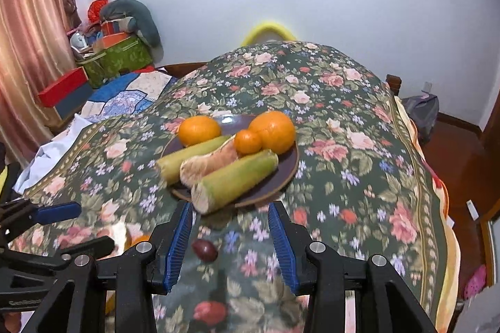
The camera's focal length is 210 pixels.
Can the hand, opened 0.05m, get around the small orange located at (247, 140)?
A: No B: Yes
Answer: B: Yes
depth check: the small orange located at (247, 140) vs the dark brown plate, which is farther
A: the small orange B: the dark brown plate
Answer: B: the dark brown plate
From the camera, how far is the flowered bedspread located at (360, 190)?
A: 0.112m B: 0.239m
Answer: B: 0.239m
